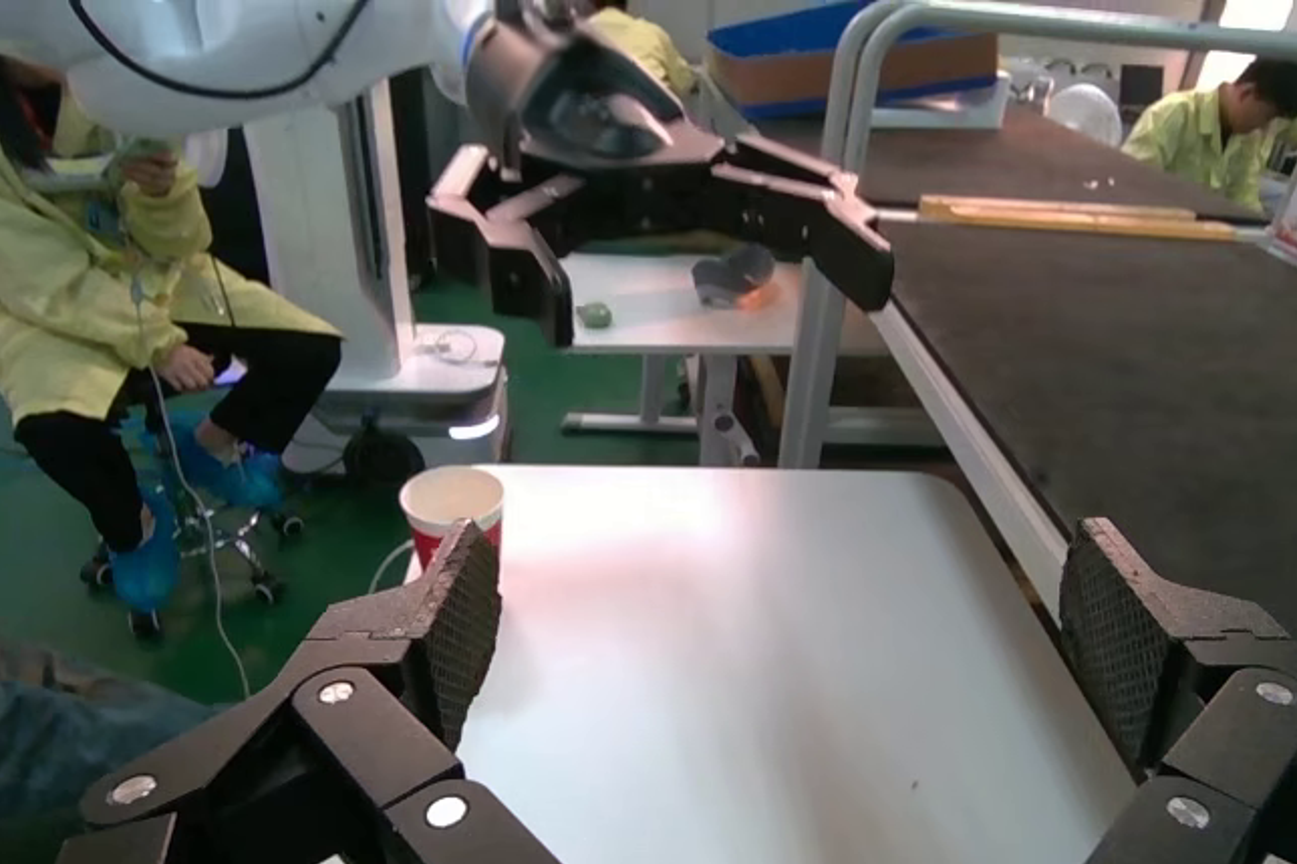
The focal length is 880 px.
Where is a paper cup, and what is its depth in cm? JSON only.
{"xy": [448, 494], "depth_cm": 73.9}
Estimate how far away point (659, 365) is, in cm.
263.2
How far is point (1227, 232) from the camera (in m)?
1.139
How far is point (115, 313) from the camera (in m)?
1.500
